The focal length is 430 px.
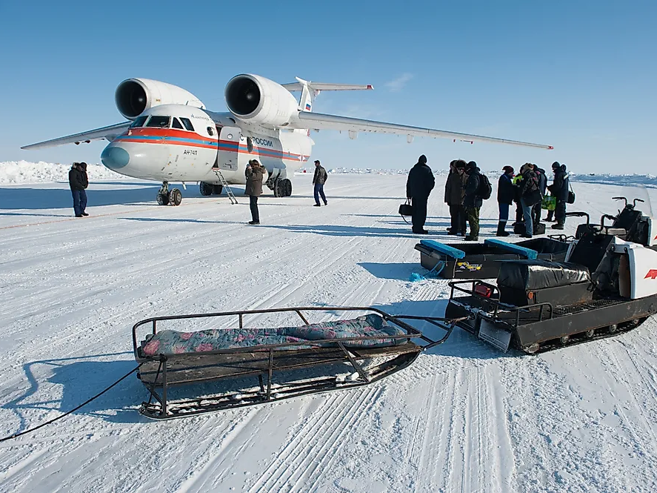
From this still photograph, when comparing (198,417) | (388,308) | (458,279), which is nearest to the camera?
(198,417)

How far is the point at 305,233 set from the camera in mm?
9834

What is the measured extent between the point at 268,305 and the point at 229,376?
2.10 metres

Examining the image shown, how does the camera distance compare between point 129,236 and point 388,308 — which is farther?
point 129,236

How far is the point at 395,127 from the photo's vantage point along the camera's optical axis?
1866cm

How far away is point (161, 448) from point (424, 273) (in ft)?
15.2

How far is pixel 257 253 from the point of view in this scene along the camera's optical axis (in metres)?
7.62

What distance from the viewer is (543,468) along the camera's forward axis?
7.65 feet

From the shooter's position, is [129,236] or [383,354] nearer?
[383,354]

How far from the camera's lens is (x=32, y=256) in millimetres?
7115

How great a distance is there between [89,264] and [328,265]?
3.73 meters

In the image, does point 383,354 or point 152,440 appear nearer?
point 152,440

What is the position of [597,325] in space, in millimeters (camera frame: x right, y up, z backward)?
(2443, -713, -3853)

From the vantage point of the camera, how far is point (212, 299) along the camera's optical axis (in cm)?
508

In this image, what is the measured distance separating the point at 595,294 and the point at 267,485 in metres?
3.70

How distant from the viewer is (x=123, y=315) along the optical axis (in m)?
4.56

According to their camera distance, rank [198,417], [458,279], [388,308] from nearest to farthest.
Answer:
[198,417], [388,308], [458,279]

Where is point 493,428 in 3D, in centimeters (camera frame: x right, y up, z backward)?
(105, -115, -270)

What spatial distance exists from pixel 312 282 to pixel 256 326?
5.67 feet

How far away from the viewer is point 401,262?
7164 mm

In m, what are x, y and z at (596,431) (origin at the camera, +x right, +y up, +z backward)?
(1.69, -1.16, -2.67)

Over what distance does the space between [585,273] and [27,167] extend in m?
39.7

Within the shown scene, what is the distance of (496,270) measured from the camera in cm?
621
